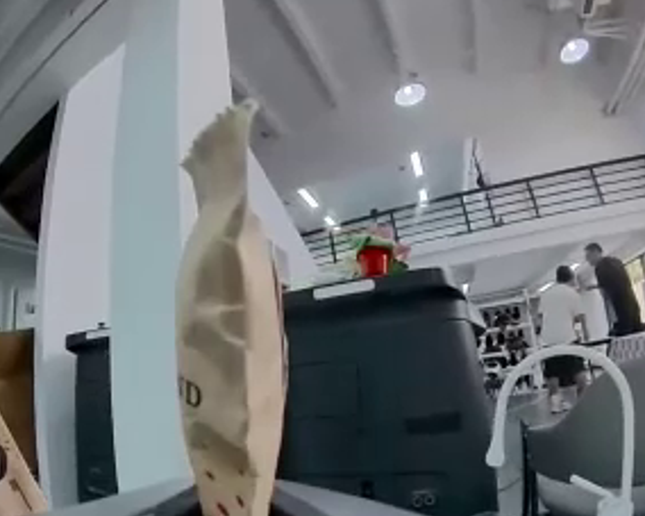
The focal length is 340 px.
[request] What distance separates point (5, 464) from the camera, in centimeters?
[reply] ~11.4 cm
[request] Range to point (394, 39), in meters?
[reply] ~4.993 m
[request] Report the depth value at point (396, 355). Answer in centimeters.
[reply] ~72.8 cm
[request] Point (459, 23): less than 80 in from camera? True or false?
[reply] false
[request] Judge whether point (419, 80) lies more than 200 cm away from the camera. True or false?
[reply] true
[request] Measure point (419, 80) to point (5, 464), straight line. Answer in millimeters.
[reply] ~6632 mm
